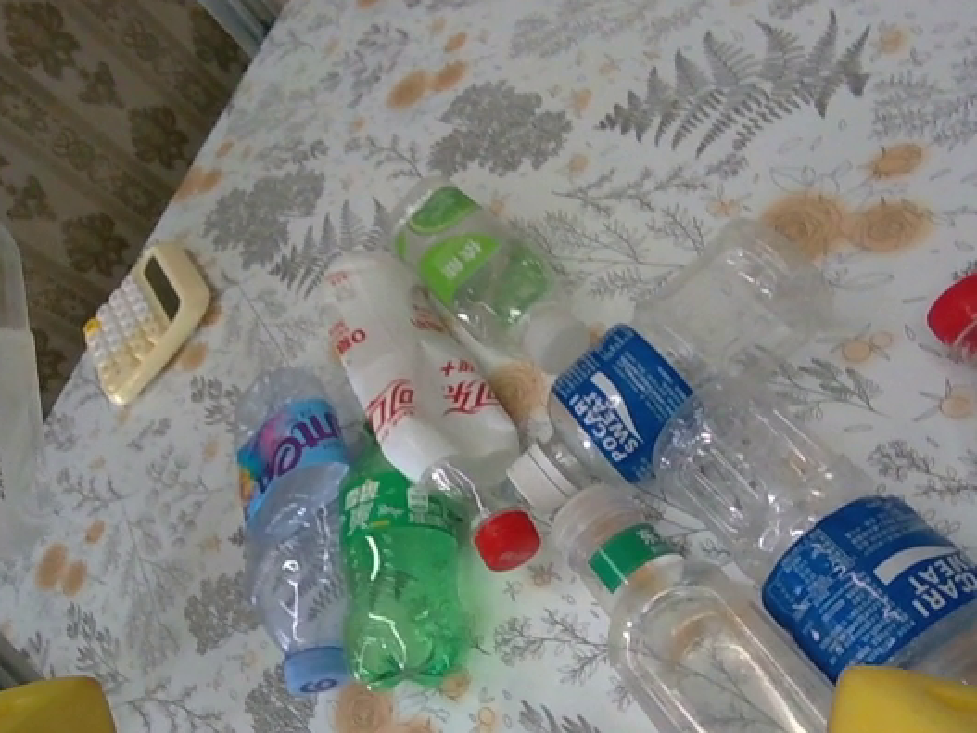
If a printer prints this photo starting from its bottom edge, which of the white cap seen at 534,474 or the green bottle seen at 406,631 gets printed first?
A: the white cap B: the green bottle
B
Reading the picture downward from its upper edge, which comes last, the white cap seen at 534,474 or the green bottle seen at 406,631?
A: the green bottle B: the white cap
A
